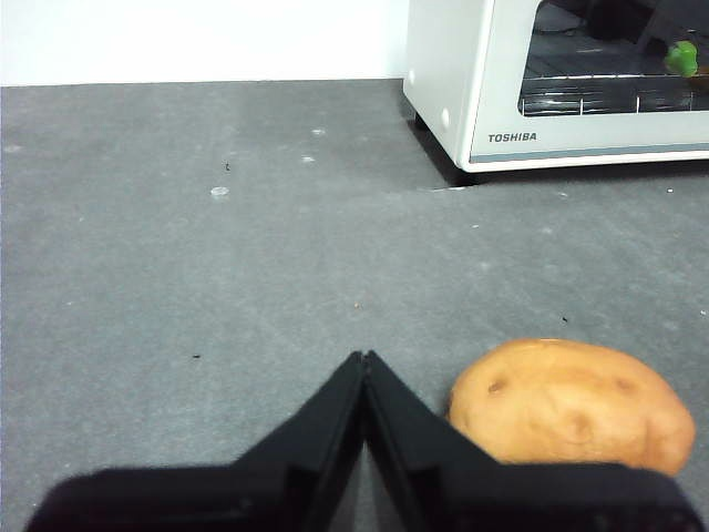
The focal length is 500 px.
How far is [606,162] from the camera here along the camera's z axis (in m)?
0.434

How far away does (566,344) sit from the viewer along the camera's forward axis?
22.5cm

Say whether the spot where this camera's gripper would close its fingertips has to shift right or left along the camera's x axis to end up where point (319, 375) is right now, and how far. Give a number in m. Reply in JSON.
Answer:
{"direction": "left", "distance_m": 0.024}

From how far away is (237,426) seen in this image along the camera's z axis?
24.6 centimetres

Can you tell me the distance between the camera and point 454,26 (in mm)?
405

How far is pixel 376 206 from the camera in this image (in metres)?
0.421

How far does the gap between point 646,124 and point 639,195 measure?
0.060 metres

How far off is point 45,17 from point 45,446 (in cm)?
61.8

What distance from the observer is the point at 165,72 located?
0.696 metres

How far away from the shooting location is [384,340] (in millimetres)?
294

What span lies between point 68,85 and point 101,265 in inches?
17.81

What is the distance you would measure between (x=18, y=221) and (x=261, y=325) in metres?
0.235

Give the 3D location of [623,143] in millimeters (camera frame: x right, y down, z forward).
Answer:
(223, -105, 433)

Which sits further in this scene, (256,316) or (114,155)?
(114,155)

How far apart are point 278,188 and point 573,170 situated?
280 millimetres

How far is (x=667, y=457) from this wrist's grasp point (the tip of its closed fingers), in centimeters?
13.9

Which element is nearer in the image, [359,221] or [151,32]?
[359,221]

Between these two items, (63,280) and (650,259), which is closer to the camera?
(63,280)

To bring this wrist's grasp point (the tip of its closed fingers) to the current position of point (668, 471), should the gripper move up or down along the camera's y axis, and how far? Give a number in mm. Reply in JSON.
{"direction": "down", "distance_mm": 48}

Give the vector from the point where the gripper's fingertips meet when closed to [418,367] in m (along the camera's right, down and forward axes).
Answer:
(0.030, 0.026, 0.155)

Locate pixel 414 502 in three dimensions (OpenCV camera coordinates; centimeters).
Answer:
(0.7, 3.2, 6.8)

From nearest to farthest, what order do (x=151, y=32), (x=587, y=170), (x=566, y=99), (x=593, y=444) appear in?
(x=593, y=444), (x=566, y=99), (x=587, y=170), (x=151, y=32)

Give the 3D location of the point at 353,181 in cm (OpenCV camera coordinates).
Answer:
(-0.8, -7.8, 46.0)

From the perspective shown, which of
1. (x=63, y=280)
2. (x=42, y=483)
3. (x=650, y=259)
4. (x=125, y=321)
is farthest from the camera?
(x=650, y=259)

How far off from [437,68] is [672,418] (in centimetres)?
35.7

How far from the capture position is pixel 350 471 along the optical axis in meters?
0.102

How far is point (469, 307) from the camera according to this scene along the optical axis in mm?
320
